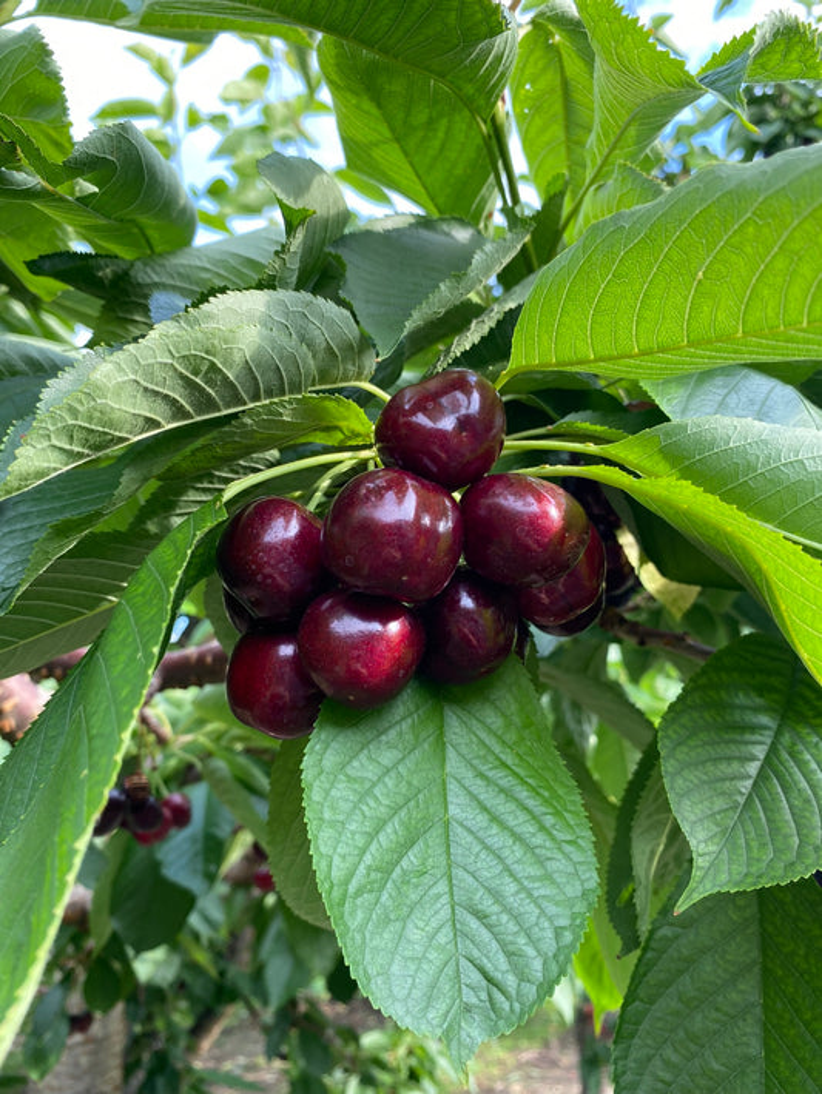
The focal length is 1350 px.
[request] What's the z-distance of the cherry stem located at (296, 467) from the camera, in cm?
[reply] 29 centimetres
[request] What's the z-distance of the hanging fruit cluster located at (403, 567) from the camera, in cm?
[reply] 25 centimetres
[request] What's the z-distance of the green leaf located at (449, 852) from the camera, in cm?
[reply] 26 centimetres
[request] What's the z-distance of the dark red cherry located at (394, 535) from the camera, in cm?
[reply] 25 centimetres
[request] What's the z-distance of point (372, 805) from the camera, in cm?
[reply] 26 centimetres
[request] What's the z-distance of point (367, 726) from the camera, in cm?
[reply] 27 centimetres
